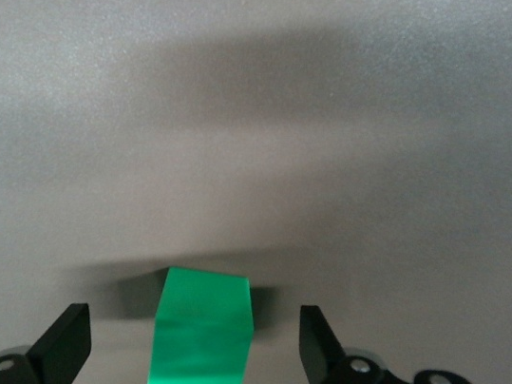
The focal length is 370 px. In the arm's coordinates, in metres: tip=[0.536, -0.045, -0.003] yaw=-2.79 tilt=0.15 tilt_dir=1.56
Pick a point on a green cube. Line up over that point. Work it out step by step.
Green cube: at (201, 346)
Going straight down, the gripper lands at: (195, 329)
Gap right in the picture ≈ 0.006 m
Gap up in the picture ≈ 0.016 m (as if seen from straight overhead; perspective puts the point's pixel below the landing spot)
Picture right, in the arm's axes = (cos(yaw), sin(yaw)) = (cos(-2.79), sin(-2.79)) = (-0.939, -0.344)
Picture up, in the arm's axes = (-sin(yaw), cos(yaw)) = (0.344, -0.939)
Move = gap right · picture right + gap up · picture up = 0.006 · (-0.939, -0.344) + 0.016 · (0.344, -0.939) = (0.000, -0.017) m
Goal = tip + move = (0.536, -0.045) + (0.000, -0.017) = (0.536, -0.062) m
Distance to move = √(0.000² + (-0.017)²) = 0.017 m
Lined up to begin with (within 0.02 m)? 0.017 < 0.02, so yes
